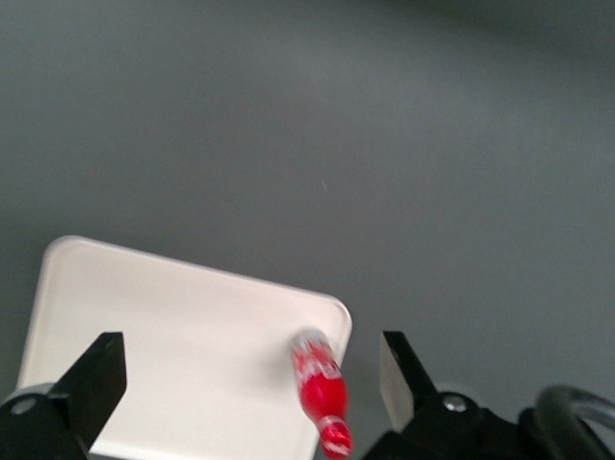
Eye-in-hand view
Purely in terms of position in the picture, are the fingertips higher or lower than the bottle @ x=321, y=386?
The fingertips are higher in the picture.
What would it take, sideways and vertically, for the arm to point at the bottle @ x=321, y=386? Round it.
I'd say 0.06 metres right and 0.19 metres down.
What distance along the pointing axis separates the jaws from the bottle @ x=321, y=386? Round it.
0.27 metres in the pointing direction.
